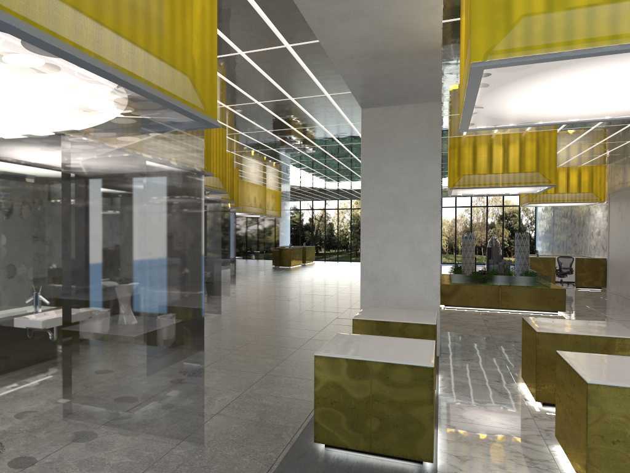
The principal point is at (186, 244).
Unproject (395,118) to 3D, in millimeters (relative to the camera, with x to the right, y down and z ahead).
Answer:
(4534, -2730, 11393)

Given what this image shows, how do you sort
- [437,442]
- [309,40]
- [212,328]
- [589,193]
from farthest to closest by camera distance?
[589,193] → [212,328] → [309,40] → [437,442]

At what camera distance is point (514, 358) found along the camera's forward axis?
10953 millimetres

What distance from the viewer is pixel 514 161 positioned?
1717 centimetres

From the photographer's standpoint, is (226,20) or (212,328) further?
(212,328)

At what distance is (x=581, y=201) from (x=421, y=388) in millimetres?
25784

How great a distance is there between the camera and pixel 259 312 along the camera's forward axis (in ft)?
56.6

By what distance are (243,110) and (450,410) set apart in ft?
30.0

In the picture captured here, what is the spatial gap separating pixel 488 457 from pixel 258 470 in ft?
8.92

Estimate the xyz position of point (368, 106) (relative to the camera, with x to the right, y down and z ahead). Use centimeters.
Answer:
(398, -301, 1150)

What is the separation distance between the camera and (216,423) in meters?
7.11

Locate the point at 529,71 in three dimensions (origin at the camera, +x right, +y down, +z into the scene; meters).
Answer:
(3.33, -1.68, 5.10)

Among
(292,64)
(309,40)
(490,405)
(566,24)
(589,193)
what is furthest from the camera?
(589,193)

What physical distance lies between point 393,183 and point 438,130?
1376mm

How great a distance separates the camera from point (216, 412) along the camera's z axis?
7562 mm

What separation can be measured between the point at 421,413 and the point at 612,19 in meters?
4.09

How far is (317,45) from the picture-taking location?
9.26 m

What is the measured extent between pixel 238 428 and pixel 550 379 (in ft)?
15.5

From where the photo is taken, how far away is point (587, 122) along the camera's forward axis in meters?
7.27

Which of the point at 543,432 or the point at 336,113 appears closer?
the point at 543,432

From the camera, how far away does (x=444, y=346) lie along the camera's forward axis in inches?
476

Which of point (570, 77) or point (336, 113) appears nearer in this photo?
point (570, 77)

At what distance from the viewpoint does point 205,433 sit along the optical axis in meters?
6.74
